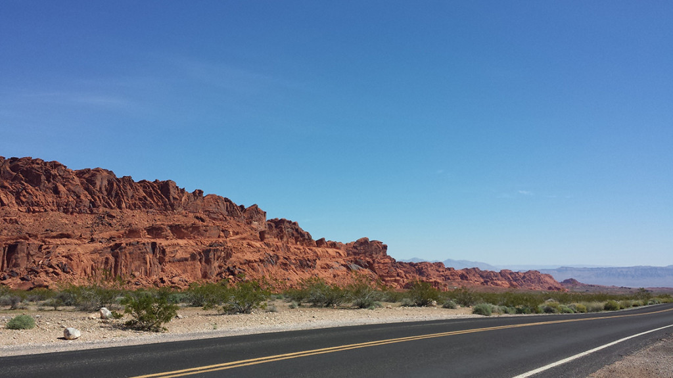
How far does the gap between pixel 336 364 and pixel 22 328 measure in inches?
486

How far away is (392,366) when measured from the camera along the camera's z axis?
881cm

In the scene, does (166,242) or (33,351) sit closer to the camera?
(33,351)

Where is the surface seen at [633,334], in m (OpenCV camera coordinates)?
(10.97, 5.38, 15.65)

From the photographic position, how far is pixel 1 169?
77312 mm

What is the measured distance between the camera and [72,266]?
5716 centimetres

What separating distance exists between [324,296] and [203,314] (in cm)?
902

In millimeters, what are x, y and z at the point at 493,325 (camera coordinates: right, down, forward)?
(6626, 5751, 17938)

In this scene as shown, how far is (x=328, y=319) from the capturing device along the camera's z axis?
72.4 ft

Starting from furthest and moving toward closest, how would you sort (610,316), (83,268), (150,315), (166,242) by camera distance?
(166,242) > (83,268) > (610,316) > (150,315)

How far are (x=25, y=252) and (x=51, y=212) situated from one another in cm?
1813

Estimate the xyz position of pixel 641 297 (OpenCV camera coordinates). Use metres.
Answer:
(39.70, 14.10, 55.19)

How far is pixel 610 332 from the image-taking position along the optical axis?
629 inches

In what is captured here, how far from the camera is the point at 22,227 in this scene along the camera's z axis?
6794 cm

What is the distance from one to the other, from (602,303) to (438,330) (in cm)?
3082

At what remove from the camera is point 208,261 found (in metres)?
68.5

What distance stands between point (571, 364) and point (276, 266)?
70.9 meters

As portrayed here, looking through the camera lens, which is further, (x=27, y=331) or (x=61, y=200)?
(x=61, y=200)

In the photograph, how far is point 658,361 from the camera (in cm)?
1041

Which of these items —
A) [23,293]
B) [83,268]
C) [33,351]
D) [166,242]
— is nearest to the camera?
[33,351]

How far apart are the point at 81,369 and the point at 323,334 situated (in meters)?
7.46

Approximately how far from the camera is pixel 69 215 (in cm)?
7488
